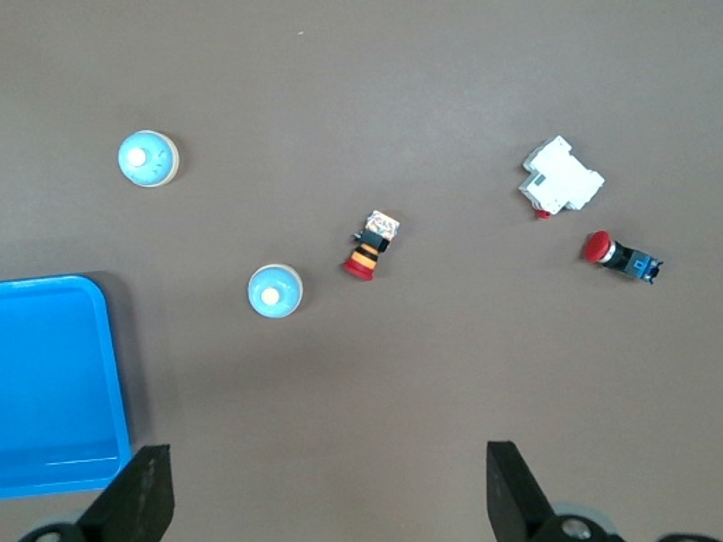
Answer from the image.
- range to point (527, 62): 599 mm
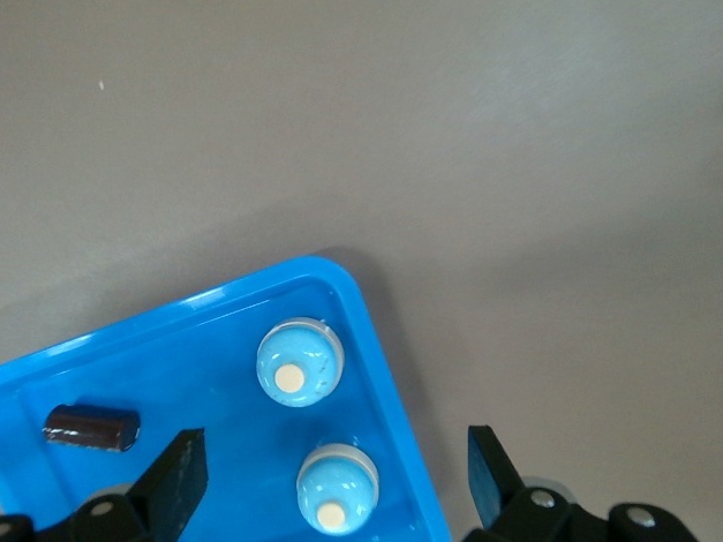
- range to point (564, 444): 338 mm
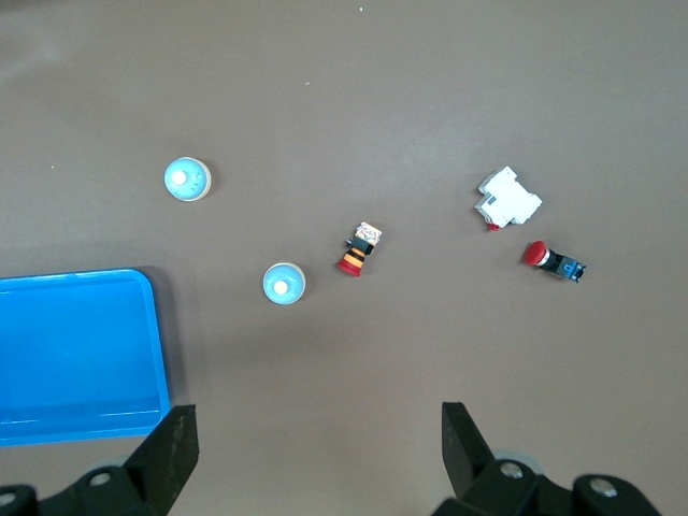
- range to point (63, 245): 642 mm
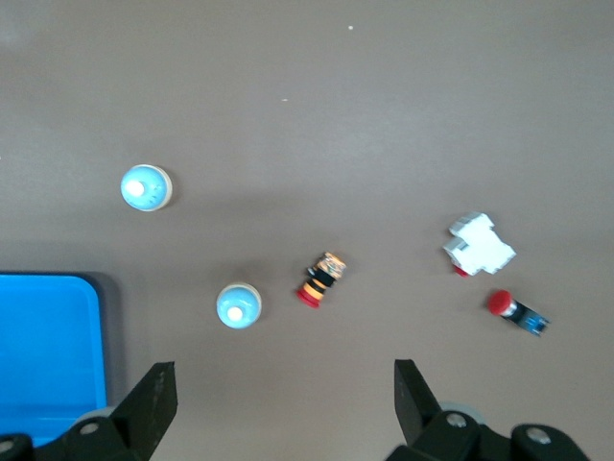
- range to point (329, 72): 499 mm
